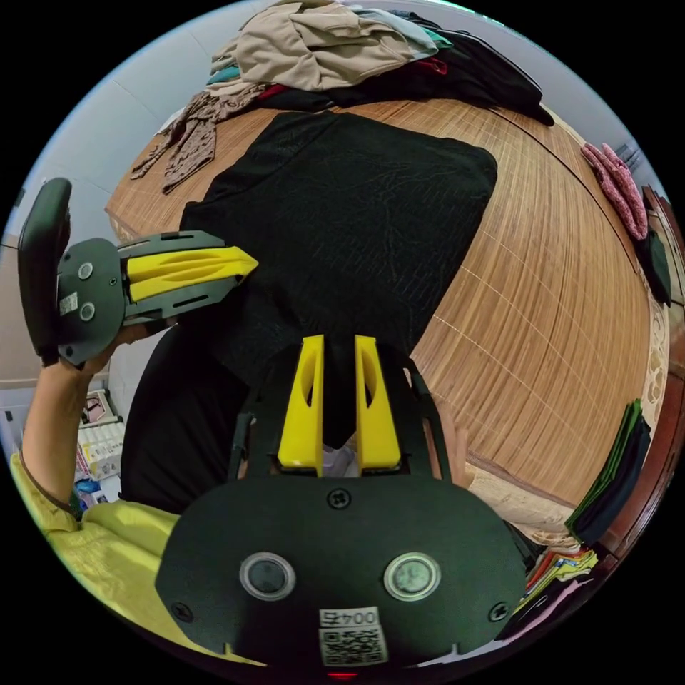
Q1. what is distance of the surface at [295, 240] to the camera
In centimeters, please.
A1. It's 18.7 cm away.

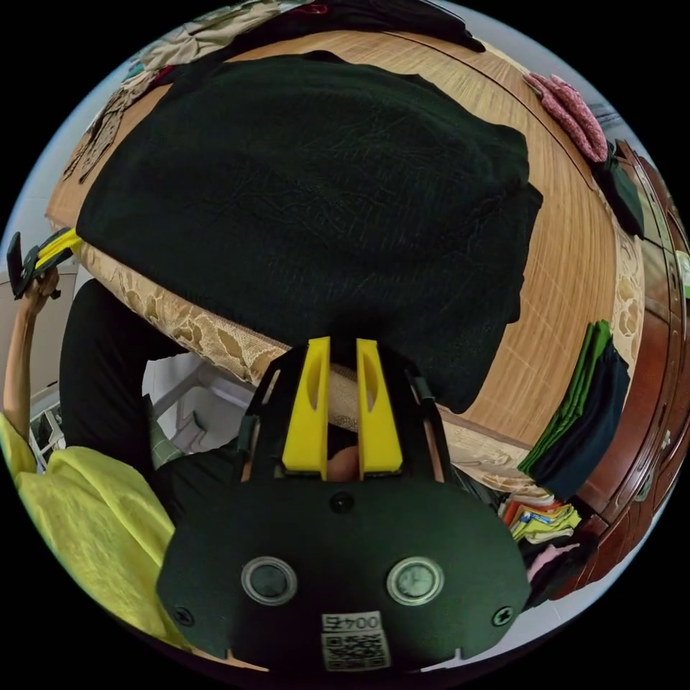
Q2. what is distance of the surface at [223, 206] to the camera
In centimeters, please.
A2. It's 13.6 cm away.

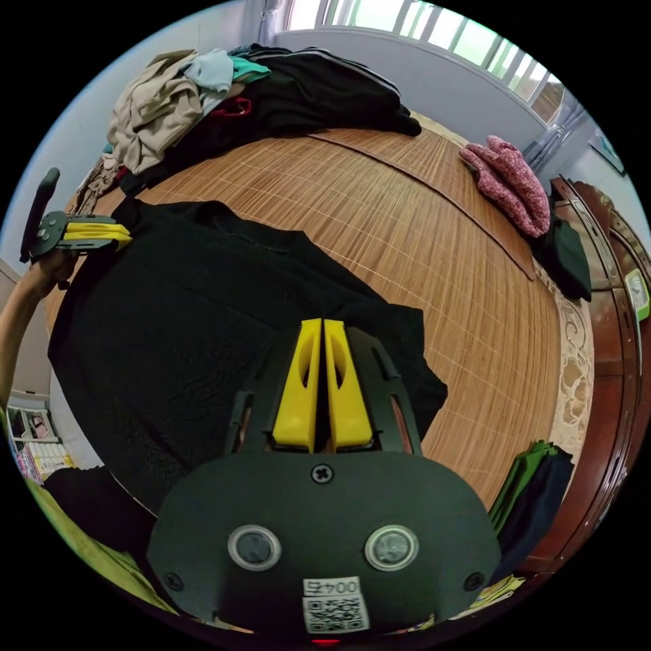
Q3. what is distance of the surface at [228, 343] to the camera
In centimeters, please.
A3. It's 17.0 cm away.

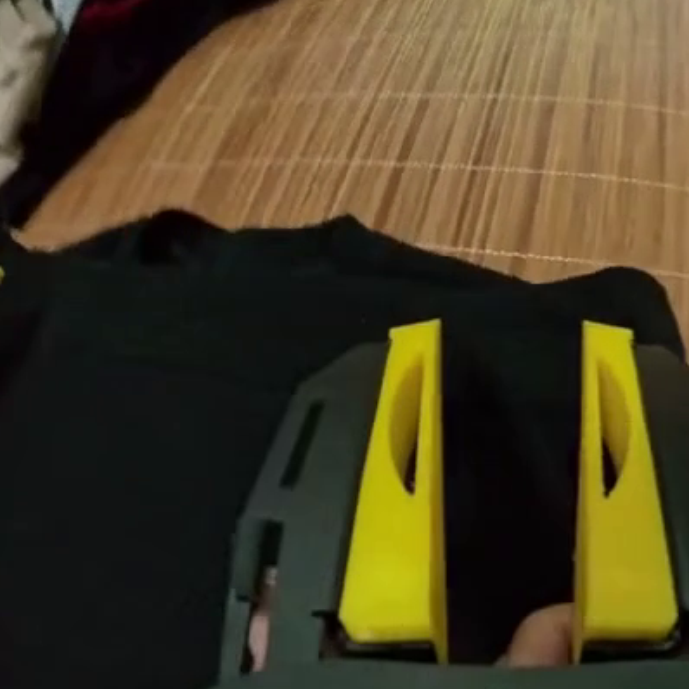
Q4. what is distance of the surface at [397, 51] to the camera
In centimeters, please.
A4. It's 34.5 cm away.

